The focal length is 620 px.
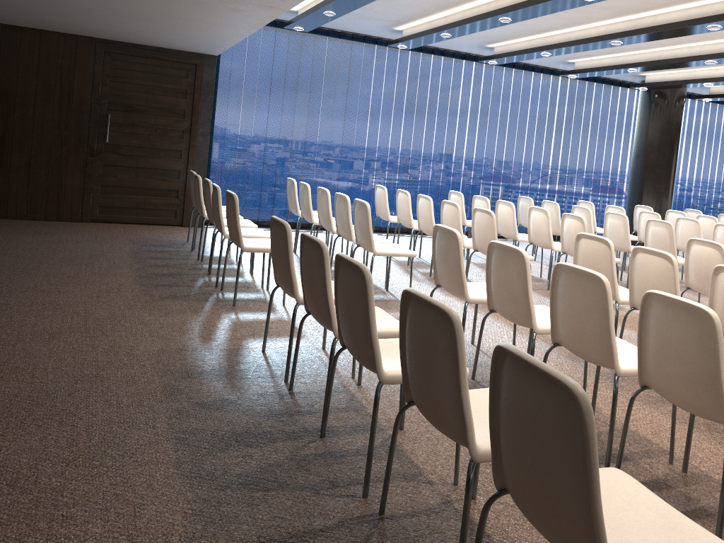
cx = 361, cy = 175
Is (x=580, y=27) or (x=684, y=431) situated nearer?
(x=684, y=431)

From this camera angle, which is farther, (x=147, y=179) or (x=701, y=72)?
(x=701, y=72)

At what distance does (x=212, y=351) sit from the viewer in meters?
3.87

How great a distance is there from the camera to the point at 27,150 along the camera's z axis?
7954 mm

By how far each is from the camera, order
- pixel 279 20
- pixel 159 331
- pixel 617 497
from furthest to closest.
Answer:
pixel 279 20 → pixel 159 331 → pixel 617 497

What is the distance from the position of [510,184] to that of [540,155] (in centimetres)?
81

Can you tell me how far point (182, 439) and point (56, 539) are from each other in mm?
758

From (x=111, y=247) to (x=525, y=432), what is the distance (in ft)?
20.3

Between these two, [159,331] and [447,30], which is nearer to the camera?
[159,331]

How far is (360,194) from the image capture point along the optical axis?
401 inches

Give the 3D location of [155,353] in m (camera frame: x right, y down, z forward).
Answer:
(-1.24, 1.07, 3.74)

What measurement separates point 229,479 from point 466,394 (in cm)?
115

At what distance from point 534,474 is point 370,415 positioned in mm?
1836

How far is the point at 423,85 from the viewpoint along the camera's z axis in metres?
10.3

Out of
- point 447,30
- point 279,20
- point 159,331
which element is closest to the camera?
point 159,331

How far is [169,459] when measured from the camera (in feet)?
8.36

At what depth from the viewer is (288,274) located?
140 inches

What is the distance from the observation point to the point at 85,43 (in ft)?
26.6

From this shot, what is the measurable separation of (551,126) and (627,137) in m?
1.84

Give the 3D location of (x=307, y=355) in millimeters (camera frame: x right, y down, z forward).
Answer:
(-347, 1151, 3974)

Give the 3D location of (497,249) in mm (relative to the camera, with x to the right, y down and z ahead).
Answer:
(790, 429, 3617)

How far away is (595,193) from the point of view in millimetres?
11838

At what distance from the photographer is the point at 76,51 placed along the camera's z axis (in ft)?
26.5
